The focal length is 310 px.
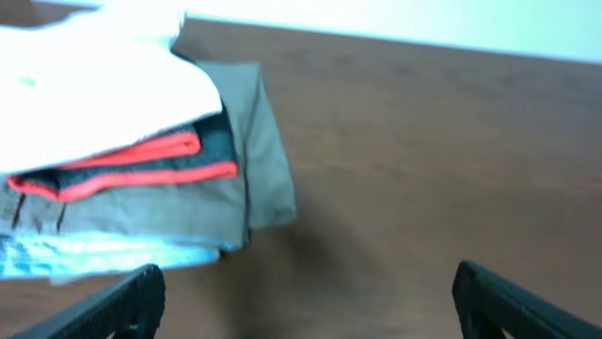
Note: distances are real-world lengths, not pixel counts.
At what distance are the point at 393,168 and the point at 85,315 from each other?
15.17 inches

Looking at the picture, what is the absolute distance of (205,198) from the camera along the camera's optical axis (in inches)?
11.65

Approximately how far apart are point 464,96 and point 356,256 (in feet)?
1.190

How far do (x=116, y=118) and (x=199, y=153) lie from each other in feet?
0.254

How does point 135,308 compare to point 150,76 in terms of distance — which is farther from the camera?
point 150,76

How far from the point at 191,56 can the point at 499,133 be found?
515 millimetres

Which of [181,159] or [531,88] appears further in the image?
[531,88]

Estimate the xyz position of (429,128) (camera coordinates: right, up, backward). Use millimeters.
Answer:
(191, 63, -464)

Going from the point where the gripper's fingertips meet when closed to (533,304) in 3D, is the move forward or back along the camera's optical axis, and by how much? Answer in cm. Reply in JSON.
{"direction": "back", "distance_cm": 3.0}

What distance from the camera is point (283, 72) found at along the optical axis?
1.684 ft

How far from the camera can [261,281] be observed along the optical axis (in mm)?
304

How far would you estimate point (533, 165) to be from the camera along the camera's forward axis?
0.437 meters

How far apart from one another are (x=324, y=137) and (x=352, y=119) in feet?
0.197

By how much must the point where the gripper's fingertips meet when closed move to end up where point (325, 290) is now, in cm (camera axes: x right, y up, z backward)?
(2.3, -8.6, -20.9)

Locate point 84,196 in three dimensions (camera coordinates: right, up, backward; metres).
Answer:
(-0.190, -0.023, -0.261)

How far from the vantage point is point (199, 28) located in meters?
0.572

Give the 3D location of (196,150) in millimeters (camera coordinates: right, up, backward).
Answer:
(-105, 19, -298)

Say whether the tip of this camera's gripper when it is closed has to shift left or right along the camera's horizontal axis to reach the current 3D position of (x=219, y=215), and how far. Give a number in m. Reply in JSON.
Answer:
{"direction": "left", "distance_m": 0.078}

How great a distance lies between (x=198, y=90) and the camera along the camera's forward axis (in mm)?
297

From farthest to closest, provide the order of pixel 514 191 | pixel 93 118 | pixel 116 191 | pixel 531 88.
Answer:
pixel 531 88 > pixel 514 191 > pixel 116 191 > pixel 93 118

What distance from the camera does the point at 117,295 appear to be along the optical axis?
7.3cm

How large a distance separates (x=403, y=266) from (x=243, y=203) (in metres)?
0.184

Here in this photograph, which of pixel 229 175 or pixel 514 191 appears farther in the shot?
pixel 514 191

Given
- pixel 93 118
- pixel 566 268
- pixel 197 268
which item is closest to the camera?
pixel 93 118

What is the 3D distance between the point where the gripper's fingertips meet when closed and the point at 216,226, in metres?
0.202

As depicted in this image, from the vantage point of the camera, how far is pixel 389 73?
540 mm

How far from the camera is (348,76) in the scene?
523mm
